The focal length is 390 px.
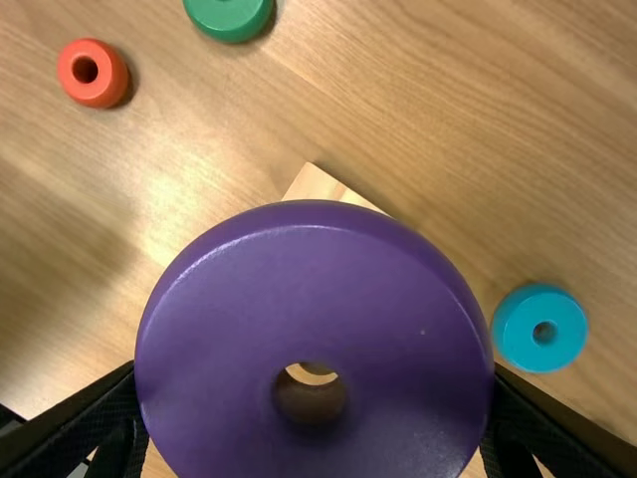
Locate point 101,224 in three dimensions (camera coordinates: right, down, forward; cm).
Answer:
(-15.6, -1.2, 28.3)

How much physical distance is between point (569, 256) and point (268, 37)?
26.2 centimetres

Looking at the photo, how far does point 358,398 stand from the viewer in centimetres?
7.9

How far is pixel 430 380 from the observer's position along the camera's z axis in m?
0.077

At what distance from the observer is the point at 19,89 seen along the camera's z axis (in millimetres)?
270

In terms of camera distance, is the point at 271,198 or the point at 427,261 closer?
the point at 427,261

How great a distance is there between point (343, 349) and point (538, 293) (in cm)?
23.7

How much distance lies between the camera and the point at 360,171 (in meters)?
0.271

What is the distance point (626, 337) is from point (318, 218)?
0.322 meters

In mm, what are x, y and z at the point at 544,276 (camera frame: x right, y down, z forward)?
(169, 26, 278)

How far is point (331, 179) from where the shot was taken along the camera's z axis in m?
0.254

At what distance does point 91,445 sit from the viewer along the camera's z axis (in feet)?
0.213

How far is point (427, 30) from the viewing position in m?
0.255

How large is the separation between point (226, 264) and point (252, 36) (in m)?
0.229

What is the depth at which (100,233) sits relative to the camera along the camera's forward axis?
28.4 centimetres

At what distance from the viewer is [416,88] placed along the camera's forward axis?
26.1 cm

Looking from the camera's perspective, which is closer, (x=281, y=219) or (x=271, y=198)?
(x=281, y=219)

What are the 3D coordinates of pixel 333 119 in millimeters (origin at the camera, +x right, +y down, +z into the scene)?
(15, -84, 266)

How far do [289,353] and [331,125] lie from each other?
0.710 ft

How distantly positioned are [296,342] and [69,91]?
0.861ft
